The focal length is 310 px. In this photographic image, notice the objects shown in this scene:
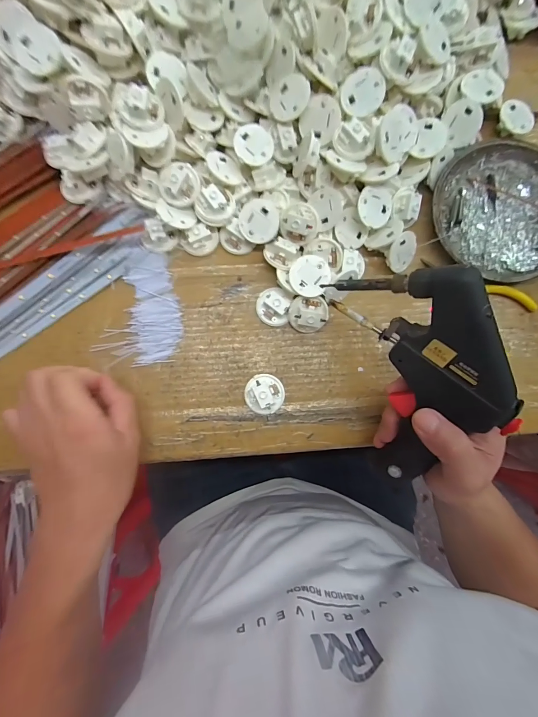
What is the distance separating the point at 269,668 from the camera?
0.199 meters

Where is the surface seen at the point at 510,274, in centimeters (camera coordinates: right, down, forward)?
(24.3, -8.5, 31.6)

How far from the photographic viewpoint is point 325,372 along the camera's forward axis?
0.315m

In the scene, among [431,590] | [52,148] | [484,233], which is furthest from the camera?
[484,233]

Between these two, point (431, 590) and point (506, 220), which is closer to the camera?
point (431, 590)

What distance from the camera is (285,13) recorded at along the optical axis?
287mm

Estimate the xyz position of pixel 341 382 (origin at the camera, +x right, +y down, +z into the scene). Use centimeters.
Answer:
(7.3, 2.4, 31.8)

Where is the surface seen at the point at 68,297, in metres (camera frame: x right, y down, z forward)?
(-0.201, -0.061, 0.314)

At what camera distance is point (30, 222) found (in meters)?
0.315

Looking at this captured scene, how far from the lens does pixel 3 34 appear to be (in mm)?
268

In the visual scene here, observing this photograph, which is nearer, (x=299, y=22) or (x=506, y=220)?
(x=299, y=22)

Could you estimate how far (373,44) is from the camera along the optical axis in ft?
0.915

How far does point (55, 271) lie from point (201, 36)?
0.264 meters

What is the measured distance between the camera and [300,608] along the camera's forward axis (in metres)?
0.240

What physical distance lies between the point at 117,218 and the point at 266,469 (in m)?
0.409

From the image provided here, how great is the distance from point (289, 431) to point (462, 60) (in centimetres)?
40.7

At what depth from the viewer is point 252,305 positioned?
0.323 m

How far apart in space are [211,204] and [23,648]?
391mm

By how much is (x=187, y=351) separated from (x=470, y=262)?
1.001 ft

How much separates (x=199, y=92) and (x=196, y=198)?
97mm

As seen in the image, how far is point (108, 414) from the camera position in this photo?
0.268 metres

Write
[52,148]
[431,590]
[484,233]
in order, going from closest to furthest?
[431,590] < [52,148] < [484,233]
